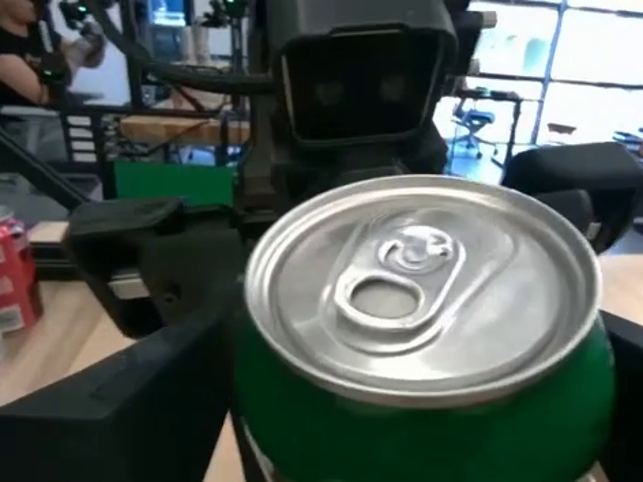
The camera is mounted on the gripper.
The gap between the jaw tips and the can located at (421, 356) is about 43 millimeters.
